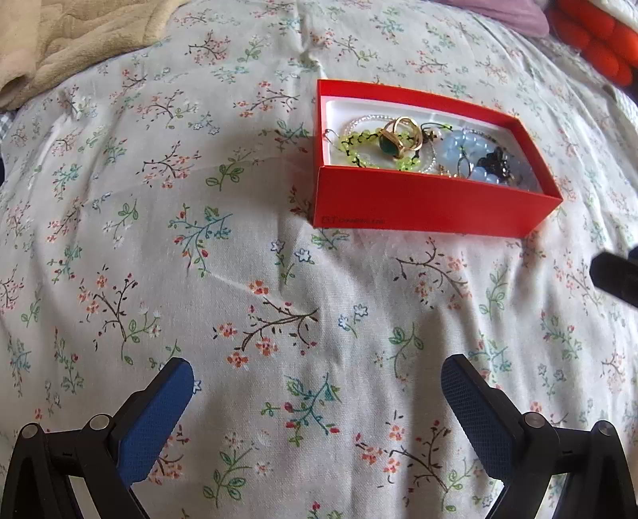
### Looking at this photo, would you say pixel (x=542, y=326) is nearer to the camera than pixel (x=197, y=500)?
No.

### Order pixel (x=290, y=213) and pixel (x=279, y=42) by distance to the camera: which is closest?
Pixel (x=290, y=213).

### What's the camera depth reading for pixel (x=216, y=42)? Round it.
About 26 centimetres.

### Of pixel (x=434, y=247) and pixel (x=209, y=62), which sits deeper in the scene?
Pixel (x=209, y=62).

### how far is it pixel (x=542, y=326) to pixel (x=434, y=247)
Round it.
About 11 centimetres.

